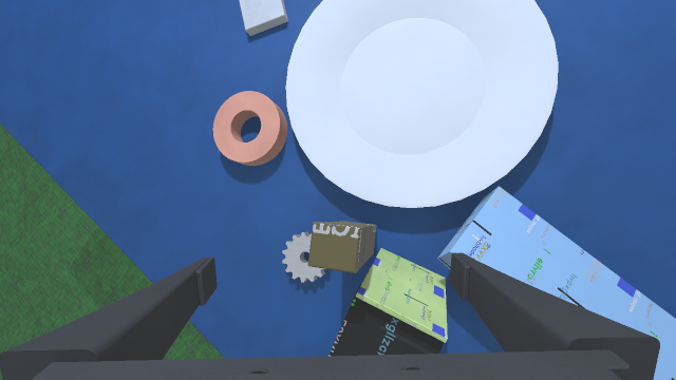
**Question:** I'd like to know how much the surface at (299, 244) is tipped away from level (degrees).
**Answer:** 0

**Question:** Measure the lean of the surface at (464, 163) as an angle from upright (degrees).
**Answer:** 68

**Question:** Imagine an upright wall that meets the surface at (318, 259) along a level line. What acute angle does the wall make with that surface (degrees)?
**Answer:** 90

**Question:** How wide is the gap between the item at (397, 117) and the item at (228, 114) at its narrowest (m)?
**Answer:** 0.01

